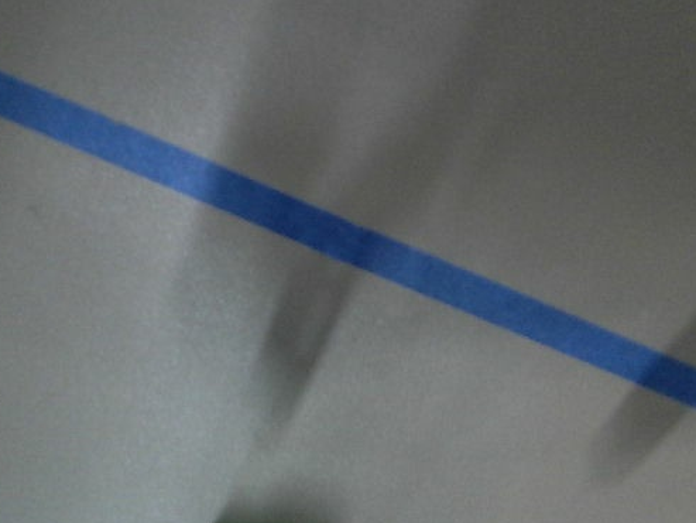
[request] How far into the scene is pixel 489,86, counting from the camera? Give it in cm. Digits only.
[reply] 14.0
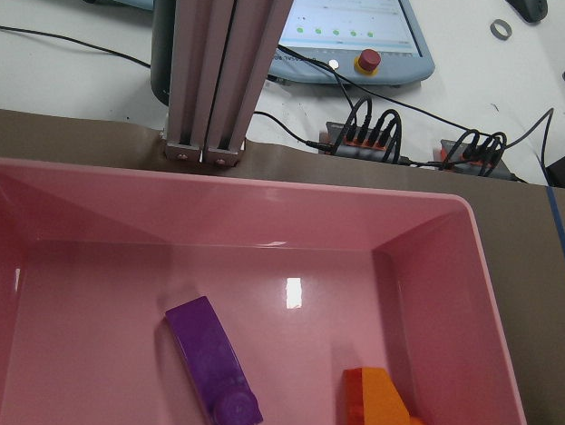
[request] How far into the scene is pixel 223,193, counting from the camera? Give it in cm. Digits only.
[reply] 27.7
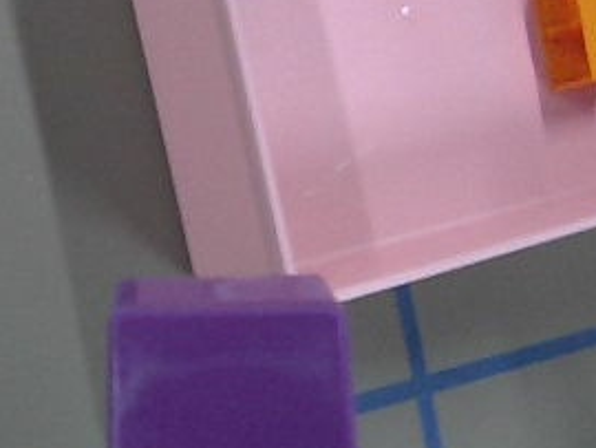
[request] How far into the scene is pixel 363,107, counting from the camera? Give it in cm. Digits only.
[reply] 53.4
